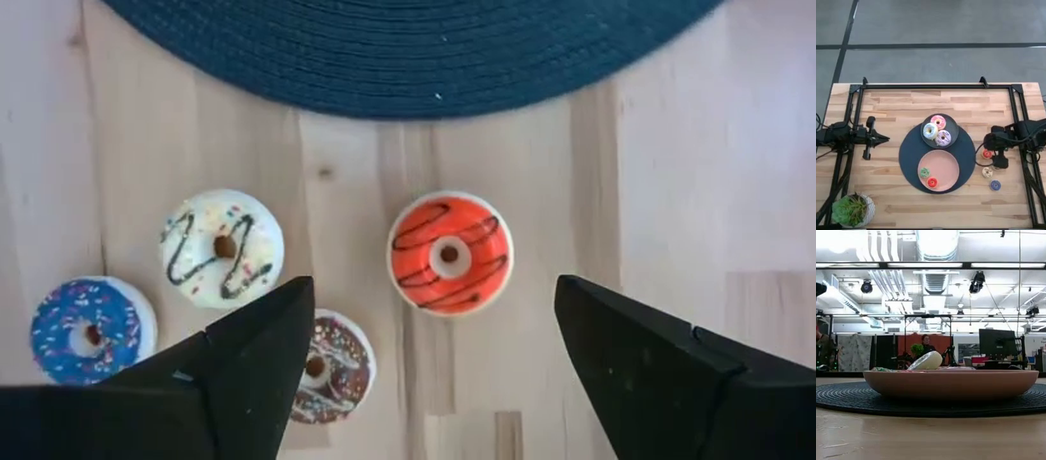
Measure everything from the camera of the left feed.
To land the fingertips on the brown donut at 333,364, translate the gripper 4 cm to the left, 5 cm down and 4 cm forward.
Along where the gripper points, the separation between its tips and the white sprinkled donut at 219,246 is 6 cm.
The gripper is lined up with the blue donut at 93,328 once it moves 14 cm to the left and 4 cm down.
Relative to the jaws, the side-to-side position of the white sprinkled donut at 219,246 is 9 cm to the left.
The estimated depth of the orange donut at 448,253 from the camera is 16 cm.
